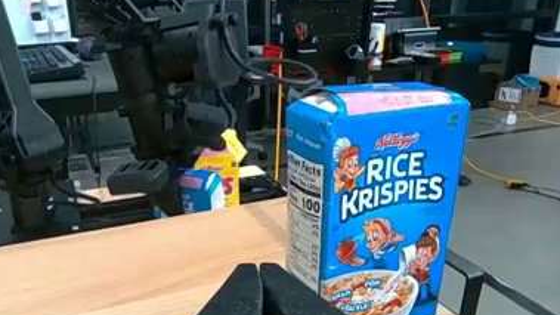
The z-distance from the camera to pixel [557, 306] is 6.6 feet.
The camera is separated from pixel [557, 235] by 8.5 feet.
The distance separating pixel [557, 306] and pixel [461, 225] is roughly 2.4 feet.
Out of pixel [461, 225] and pixel [302, 157], closest to the camera is pixel [302, 157].
Pixel [495, 107] lies at roughly 16.8 feet from the camera.
From where the picture was taken, pixel [182, 207] is about 1.8 feet away.
